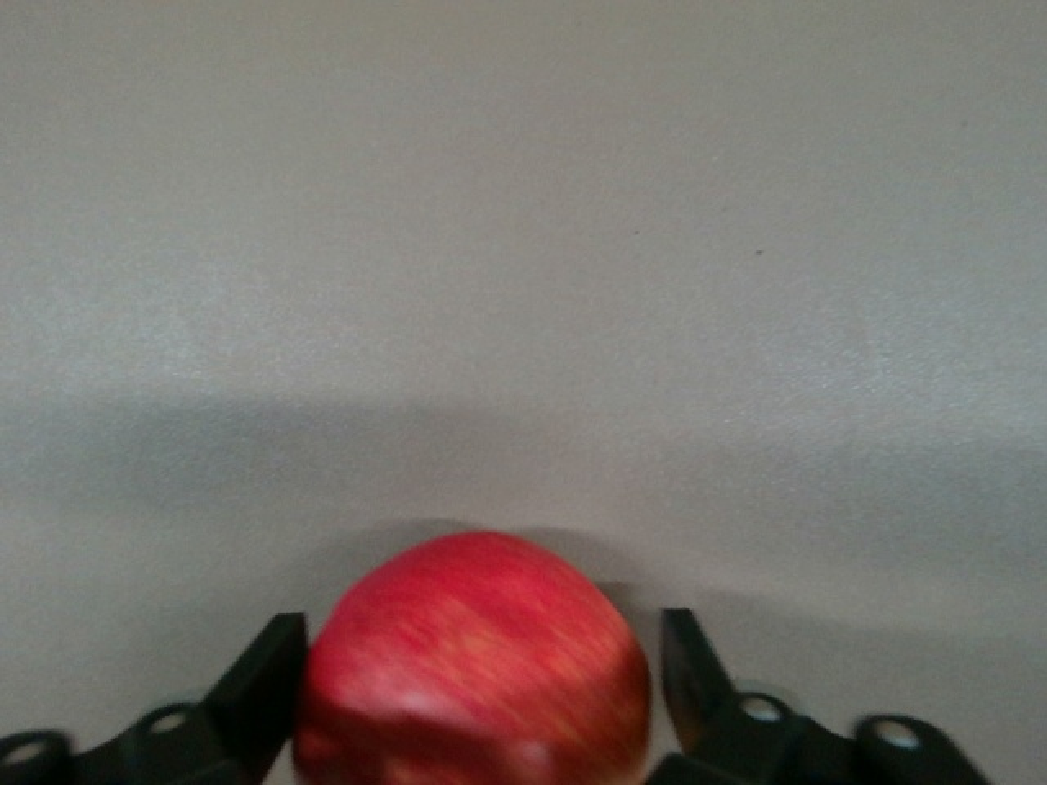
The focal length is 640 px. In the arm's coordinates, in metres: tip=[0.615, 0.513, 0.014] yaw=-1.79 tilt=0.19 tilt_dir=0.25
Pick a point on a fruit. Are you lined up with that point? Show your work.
Fruit: pixel (475, 663)
Where the gripper would land: (485, 625)
Error right in the picture: about 0.005 m
Error up in the picture: about 0.006 m (measured in the arm's xy plane; from this camera angle, the point appears below the landing spot)
Picture right, in the arm's axes = (cos(yaw), sin(yaw)) = (cos(-1.79), sin(-1.79)) = (-0.217, -0.976)
Picture up, in the arm's axes = (-sin(yaw), cos(yaw)) = (0.976, -0.217)
Move = error right * picture right + error up * picture up = 0.005 * (-0.217, -0.976) + 0.006 * (0.976, -0.217) = (0.005, -0.006) m
Goal = tip + move = (0.615, 0.513) + (0.005, -0.006) = (0.620, 0.507) m
Distance to move = sqrt(0.005^2 + (-0.006)^2) = 0.008 m
Lined up (within 0.02 m)? 0.008 < 0.02, so yes
